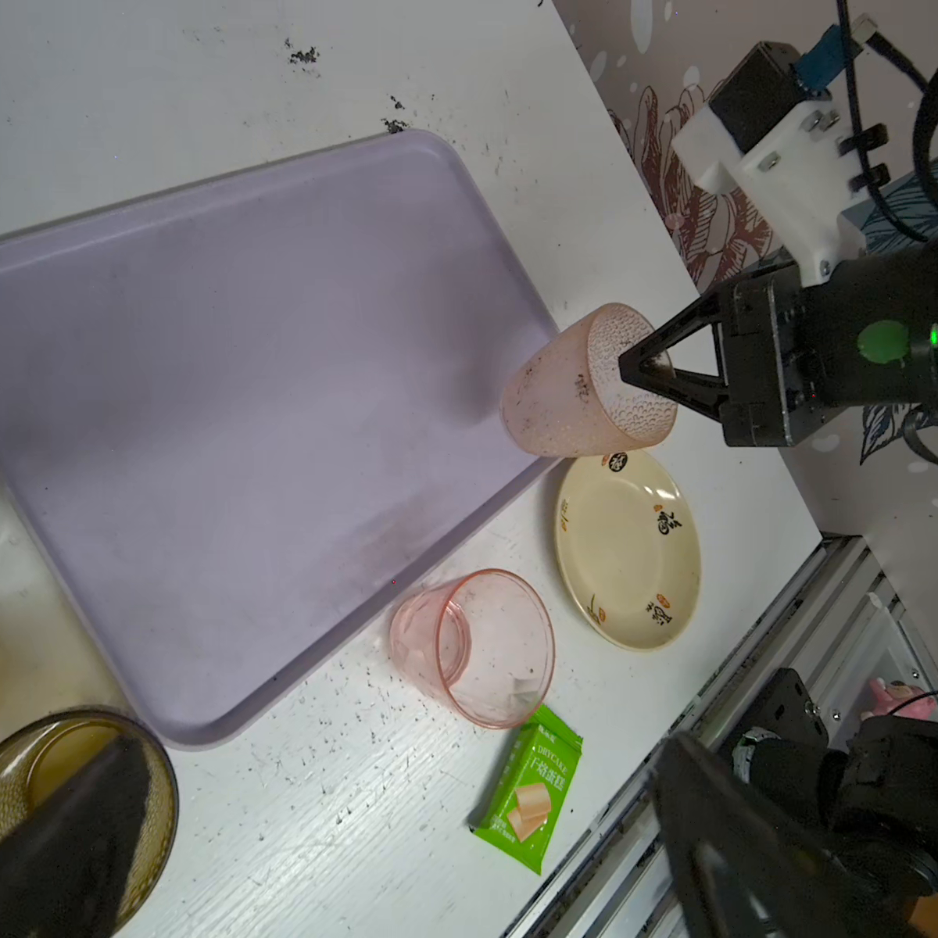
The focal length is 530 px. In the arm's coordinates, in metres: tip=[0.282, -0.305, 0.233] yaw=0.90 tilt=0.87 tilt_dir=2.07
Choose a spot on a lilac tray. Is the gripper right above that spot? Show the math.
Lilac tray: pixel (221, 389)
Spot straight below the gripper: (220, 682)
Offset right in the picture ≈ -0.014 m
Offset up in the picture ≈ 0.155 m
Picture right, in the arm's axes = (cos(yaw), sin(yaw)) = (cos(0.90), sin(0.90)) = (0.622, 0.783)
Picture up, in the arm's axes = (-sin(yaw), cos(yaw)) = (-0.783, 0.622)
Move = offset right × picture right + offset up × picture up = -0.014 × (0.622, 0.783) + 0.155 × (-0.783, 0.622) = (-0.130, 0.085) m
Goal = tip + move = (0.282, -0.305) + (-0.130, 0.085) = (0.152, -0.220) m
Distance to move = √((-0.130)² + 0.085²) = 0.155 m
Lined up (within 0.02 m)? 0.155 ≥ 0.02, so no
